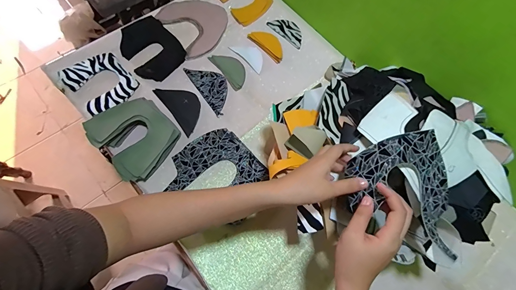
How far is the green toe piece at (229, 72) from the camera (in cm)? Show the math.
Edge pixels: (212, 55), (240, 89)
Physical size ≈ 10.9 cm
Size in pixels = √((240 − 212)² + (89 − 55)²) = 44 px
Focal length ≈ 280 px
Depth = focal length × physical size ÷ size in pixels = 280 × 10.9 ÷ 44 = 69.4 cm
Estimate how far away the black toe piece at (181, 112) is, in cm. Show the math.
Edge pixels: (153, 89), (189, 137)
Physical size ≈ 13.8 cm
Size in pixels = √((189 − 153)² + (137 − 89)²) = 60 px
Depth = focal length × physical size ÷ size in pixels = 280 × 13.8 ÷ 60 = 64.4 cm
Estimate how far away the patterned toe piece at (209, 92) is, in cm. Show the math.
Edge pixels: (184, 68), (219, 115)
Physical size ≈ 14.3 cm
Size in pixels = √((219 − 184)² + (115 − 68)²) = 59 px
Depth = focal length × physical size ÷ size in pixels = 280 × 14.3 ÷ 59 = 67.9 cm
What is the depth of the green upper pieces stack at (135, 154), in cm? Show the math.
Edge pixels: (94, 116), (148, 178)
Physical size ≈ 17.6 cm
Size in pixels = √((148 − 94)² + (178 − 116)²) = 82 px
Depth = focal length × physical size ÷ size in pixels = 280 × 17.6 ÷ 82 = 60.1 cm
